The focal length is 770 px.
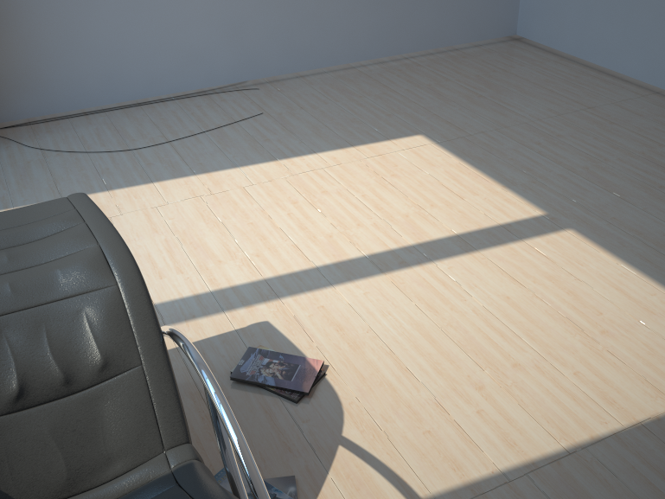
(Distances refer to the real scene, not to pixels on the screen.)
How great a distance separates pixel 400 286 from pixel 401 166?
49.8 inches

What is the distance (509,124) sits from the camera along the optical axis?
5.05m

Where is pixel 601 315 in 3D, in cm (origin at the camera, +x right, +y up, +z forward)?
(113, -27, 323)

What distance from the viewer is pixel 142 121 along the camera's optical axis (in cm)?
519

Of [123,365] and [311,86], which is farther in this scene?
[311,86]

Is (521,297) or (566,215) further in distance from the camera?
(566,215)

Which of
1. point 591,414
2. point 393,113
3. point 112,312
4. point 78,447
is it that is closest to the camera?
point 78,447

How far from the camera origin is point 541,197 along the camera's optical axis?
13.6ft

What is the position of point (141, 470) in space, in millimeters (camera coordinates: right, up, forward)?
(-509, -587, 2068)

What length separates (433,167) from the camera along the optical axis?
449cm

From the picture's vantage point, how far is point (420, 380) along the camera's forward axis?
290 centimetres

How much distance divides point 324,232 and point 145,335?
69.3 inches

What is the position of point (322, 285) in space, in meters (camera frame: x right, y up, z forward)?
(-0.04, -0.16, 3.45)

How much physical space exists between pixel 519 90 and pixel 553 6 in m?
1.12

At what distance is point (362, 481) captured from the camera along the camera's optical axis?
2490mm

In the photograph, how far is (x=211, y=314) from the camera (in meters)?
3.27

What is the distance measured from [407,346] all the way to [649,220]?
1.66 meters

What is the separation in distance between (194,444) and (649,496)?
1.47 meters

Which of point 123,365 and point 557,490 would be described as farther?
point 557,490

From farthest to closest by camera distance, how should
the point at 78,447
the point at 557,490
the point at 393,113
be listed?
the point at 393,113, the point at 557,490, the point at 78,447

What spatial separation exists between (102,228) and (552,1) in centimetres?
495

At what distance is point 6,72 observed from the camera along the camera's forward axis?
496cm

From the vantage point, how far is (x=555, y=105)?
532 centimetres
